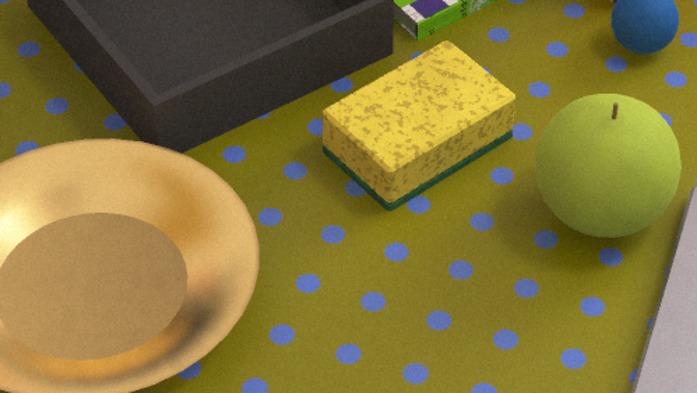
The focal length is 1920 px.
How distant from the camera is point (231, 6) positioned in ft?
3.789

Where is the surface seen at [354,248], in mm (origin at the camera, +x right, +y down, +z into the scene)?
(3, 28, 1030)

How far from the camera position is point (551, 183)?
1002 millimetres

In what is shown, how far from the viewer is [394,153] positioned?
3.379ft

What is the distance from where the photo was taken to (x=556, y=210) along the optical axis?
3.317 feet

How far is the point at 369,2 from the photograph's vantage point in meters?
1.094

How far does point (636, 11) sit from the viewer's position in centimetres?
110.3

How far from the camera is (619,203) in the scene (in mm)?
988

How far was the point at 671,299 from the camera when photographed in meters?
0.989

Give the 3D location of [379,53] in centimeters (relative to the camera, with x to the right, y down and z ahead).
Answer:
(1.8, -8.3, 112.3)

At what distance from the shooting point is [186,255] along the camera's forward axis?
1.021 meters
